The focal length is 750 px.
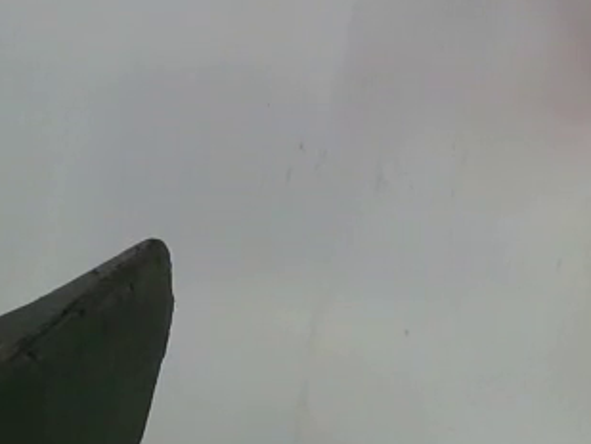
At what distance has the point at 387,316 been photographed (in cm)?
37.6

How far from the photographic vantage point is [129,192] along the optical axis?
1.348ft

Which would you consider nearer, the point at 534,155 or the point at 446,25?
the point at 534,155

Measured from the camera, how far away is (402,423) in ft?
1.175

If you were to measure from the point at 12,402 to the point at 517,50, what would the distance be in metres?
0.388

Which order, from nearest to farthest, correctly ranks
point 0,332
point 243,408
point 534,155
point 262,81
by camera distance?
1. point 0,332
2. point 243,408
3. point 534,155
4. point 262,81

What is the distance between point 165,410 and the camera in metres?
0.370

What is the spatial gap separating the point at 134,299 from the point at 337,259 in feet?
0.853

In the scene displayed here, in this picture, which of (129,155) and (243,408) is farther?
(129,155)

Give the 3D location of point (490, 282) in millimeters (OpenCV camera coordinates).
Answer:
(101, 31, 378)

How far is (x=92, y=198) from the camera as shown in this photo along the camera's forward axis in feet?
1.348

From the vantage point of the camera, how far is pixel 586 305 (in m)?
0.369

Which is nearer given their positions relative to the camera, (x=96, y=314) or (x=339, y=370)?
(x=96, y=314)

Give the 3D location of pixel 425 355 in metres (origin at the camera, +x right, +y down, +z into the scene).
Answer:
(0.065, 0.065, 0.368)

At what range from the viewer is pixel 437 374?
364 millimetres

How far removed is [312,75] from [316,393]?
0.177m

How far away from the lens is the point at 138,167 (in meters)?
0.415

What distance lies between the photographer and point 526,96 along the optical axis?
0.414 meters

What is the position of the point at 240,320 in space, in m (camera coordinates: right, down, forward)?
(-0.026, 0.048, 0.382)

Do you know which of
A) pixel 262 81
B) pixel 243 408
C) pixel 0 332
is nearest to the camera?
pixel 0 332

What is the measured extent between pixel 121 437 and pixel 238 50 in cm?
33.6

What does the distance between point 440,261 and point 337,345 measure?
0.068 m

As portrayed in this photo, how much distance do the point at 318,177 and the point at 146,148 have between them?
9.5cm
